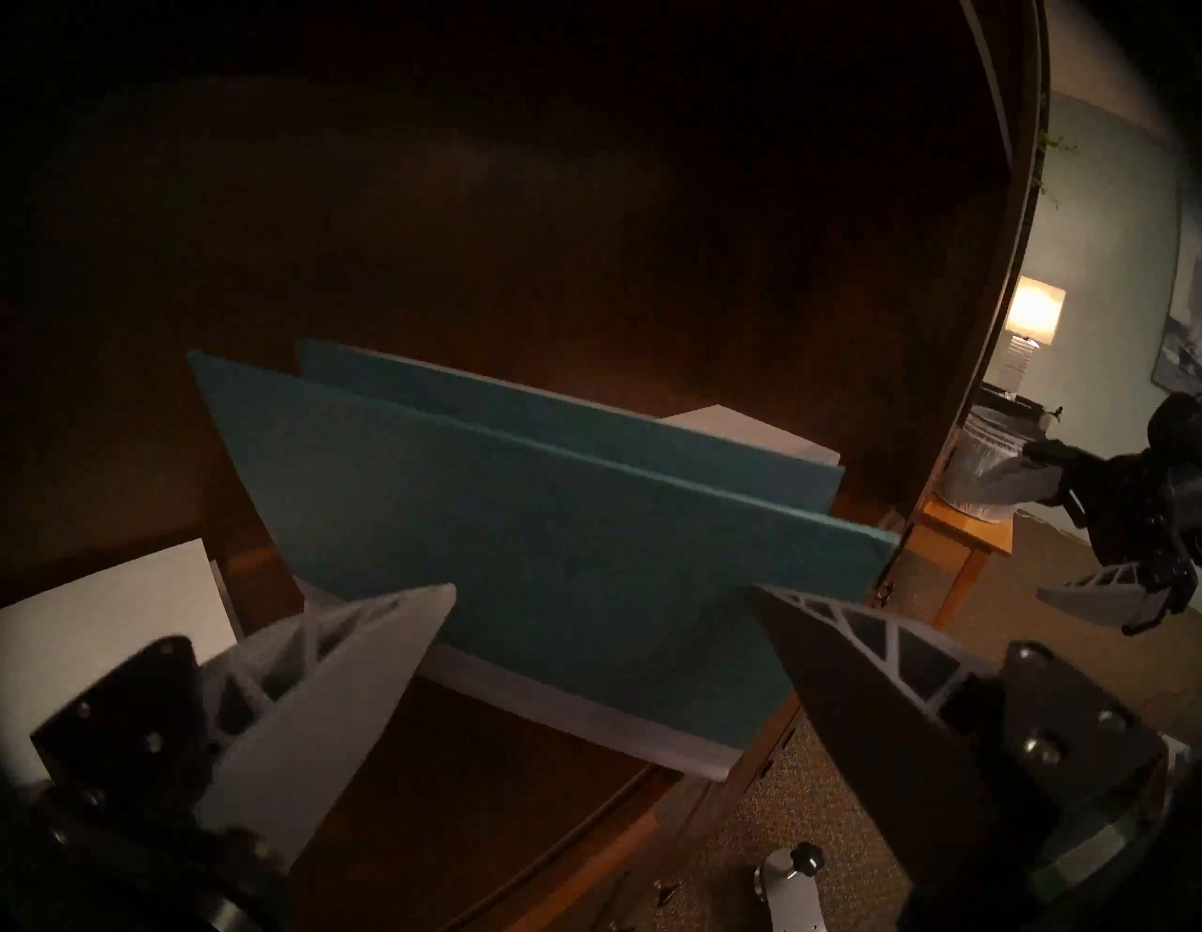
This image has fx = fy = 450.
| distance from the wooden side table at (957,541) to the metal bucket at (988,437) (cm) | 29.8 |
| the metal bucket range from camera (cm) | 111.2 |
